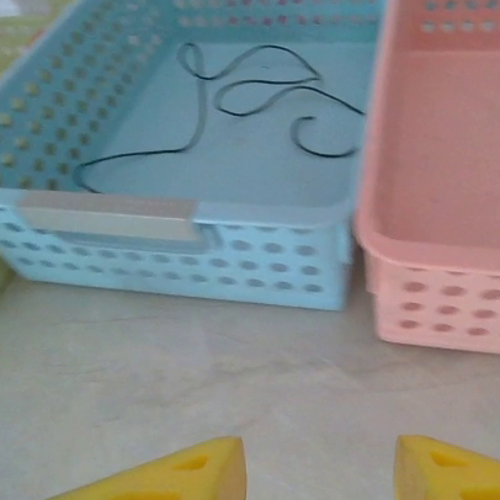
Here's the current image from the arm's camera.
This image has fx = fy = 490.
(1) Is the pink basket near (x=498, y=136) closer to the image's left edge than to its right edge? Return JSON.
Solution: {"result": "no"}
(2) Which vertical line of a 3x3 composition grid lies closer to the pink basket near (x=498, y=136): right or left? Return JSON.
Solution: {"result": "right"}
